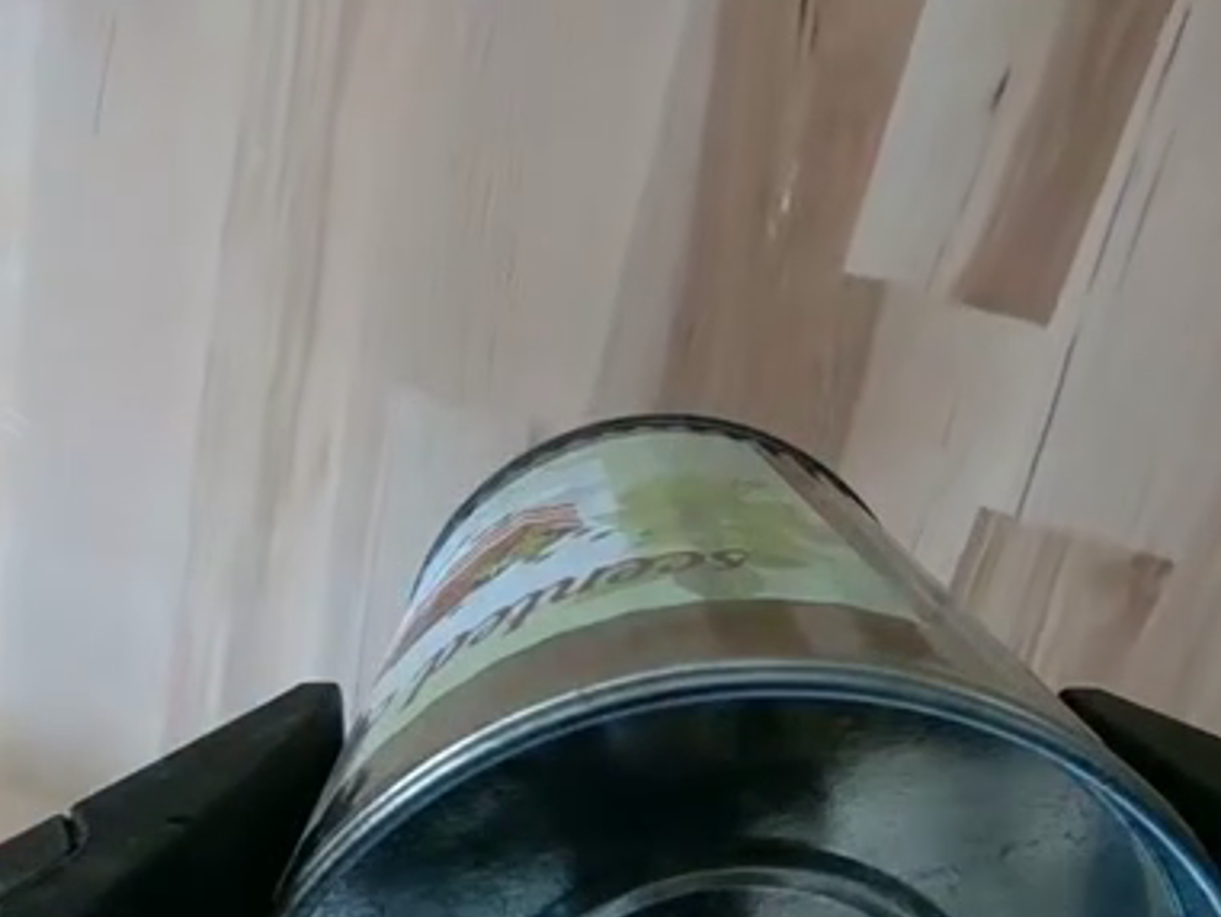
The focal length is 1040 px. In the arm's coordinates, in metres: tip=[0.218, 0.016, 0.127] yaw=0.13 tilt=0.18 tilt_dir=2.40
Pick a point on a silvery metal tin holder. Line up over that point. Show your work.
Silvery metal tin holder: pixel (741, 886)
Going straight down, the gripper lands at: (706, 757)
Offset right in the picture ≈ 0.004 m
Offset up in the picture ≈ 0.002 m
Picture right, in the arm's axes = (cos(yaw), sin(yaw)) = (cos(0.13), sin(0.13)) = (0.992, 0.130)
Picture up, in the arm's axes = (-sin(yaw), cos(yaw)) = (-0.130, 0.992)
Move = offset right · picture right + offset up · picture up = 0.004 · (0.992, 0.130) + 0.002 · (-0.130, 0.992) = (0.004, 0.003) m
Goal = tip + move = (0.218, 0.016) + (0.004, 0.003) = (0.222, 0.019) m
Distance to move = √(0.004² + 0.003²) = 0.005 m
Already lined up (within 0.02 m)? 0.005 < 0.02, so yes
